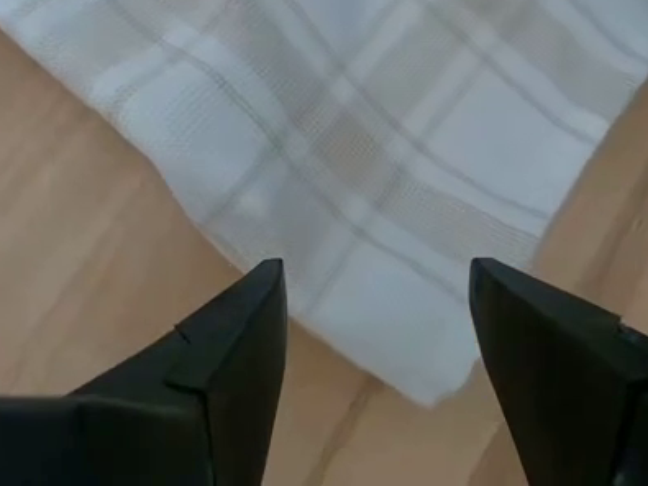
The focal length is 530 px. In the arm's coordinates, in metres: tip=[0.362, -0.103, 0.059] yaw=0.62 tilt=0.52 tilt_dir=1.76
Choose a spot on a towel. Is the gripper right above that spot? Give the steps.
Towel: pixel (365, 59)
Spot straight below the gripper: (319, 280)
Error right in the picture ≈ 0.015 m
Error up in the picture ≈ 0.071 m
Picture right, in the arm's axes = (cos(yaw), sin(yaw)) = (cos(0.62), sin(0.62)) = (0.814, 0.581)
Picture up, in the arm's axes = (-sin(yaw), cos(yaw)) = (-0.581, 0.814)
Move = error right × picture right + error up × picture up = 0.015 × (0.814, 0.581) + 0.071 × (-0.581, 0.814) = (-0.029, 0.067) m
New position = tip + move = (0.362, -0.103) + (-0.029, 0.067) = (0.333, -0.036) m
Length of the move = √((-0.029)² + 0.067²) = 0.073 m
Lined up (within 0.02 m)? 0.073 ≥ 0.02, so no
